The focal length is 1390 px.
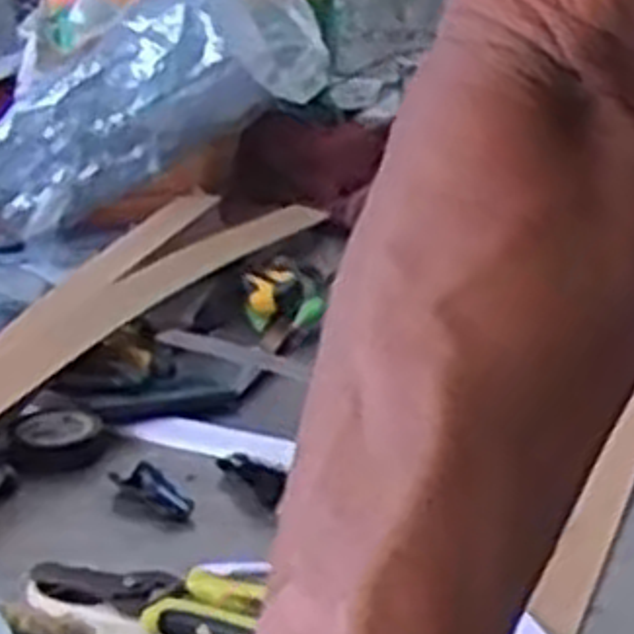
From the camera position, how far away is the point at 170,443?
33.05 inches

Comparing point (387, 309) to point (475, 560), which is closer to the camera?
point (475, 560)

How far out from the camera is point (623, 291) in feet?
1.10

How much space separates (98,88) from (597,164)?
3.077 ft

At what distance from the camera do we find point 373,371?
305 mm

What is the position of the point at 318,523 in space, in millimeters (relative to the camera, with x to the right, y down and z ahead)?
(0, 42, 283)

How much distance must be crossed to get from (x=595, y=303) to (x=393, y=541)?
9.0cm

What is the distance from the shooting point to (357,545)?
10.70 inches

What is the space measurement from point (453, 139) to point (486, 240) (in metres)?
0.03

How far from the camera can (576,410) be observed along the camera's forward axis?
316 millimetres

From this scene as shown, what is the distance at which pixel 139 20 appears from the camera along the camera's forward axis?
120.2cm

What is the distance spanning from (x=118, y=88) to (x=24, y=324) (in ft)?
1.17

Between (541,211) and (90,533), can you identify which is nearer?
(541,211)

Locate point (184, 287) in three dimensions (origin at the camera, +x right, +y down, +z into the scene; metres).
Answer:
(-0.102, -0.023, 1.066)

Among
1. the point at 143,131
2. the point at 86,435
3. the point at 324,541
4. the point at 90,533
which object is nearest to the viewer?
the point at 324,541

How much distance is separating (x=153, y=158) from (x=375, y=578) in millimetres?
1037

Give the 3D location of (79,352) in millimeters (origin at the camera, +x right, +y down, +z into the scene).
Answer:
(-155, 23, 895)

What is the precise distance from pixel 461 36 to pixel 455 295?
75 millimetres

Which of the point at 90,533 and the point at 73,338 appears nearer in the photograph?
the point at 90,533

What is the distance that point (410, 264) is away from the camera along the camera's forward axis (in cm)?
31.7

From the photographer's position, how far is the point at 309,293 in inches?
41.60

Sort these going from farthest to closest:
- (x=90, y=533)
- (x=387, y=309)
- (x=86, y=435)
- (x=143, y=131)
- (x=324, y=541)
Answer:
(x=143, y=131), (x=86, y=435), (x=90, y=533), (x=387, y=309), (x=324, y=541)

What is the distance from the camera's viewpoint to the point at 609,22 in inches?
13.33
